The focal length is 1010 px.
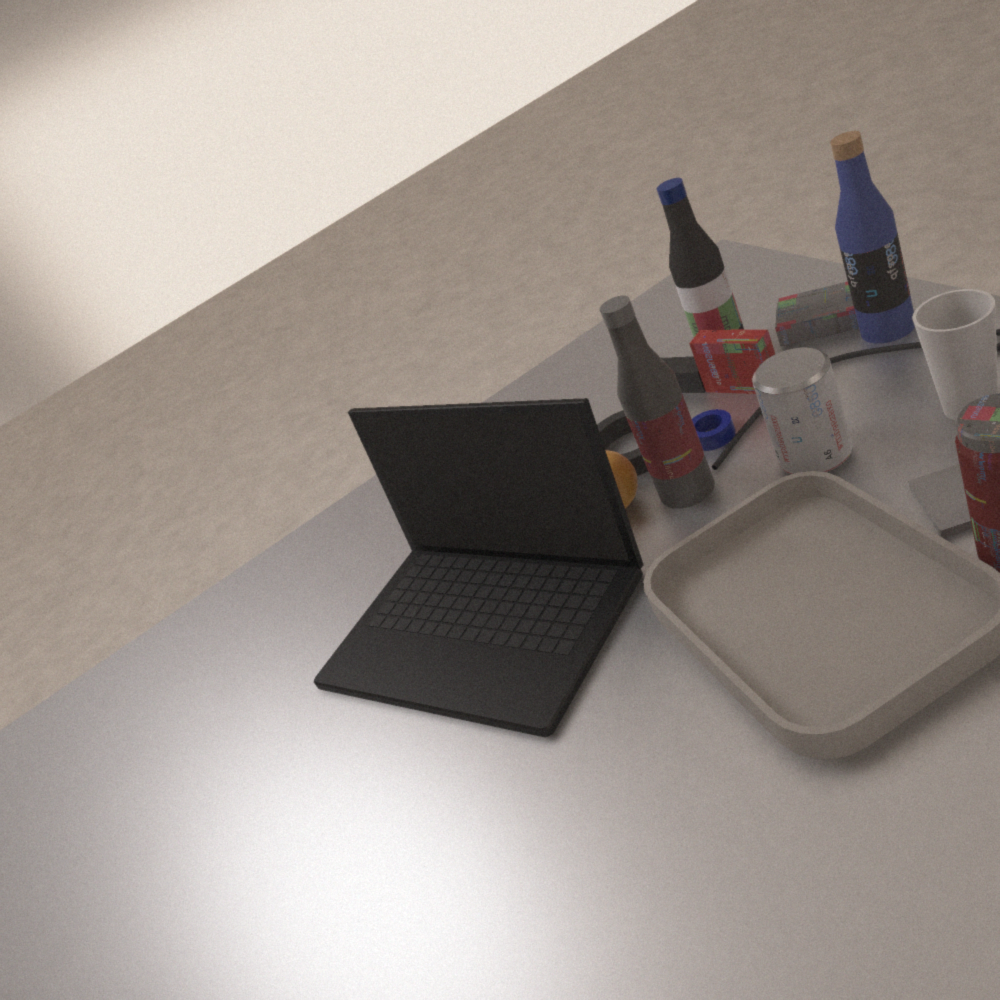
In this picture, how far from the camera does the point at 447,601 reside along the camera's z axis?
1065mm

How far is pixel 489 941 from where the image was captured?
74.4 centimetres

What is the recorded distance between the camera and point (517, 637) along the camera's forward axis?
0.974m

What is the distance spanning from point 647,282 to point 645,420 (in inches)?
90.31

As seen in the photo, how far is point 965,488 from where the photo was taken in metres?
0.784

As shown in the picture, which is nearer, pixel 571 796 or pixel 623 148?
pixel 571 796

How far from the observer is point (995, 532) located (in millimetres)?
781

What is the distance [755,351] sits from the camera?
1109 mm

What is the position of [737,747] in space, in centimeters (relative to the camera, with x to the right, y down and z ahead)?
(18.6, 19.4, 78.8)

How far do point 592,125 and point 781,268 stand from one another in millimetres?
3640

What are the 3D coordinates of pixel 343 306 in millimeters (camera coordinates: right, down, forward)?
(-648, -801, 4162)

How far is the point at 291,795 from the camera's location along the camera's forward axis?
951mm

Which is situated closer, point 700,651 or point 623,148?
point 700,651

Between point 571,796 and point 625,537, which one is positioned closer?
point 571,796

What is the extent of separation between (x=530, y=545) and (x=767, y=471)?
0.840 feet

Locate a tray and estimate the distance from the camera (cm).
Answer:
(827, 611), 85.4 cm

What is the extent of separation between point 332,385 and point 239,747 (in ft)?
8.632

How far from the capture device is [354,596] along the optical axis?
1167 millimetres

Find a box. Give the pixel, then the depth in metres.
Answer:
(730,358), 1.138 metres
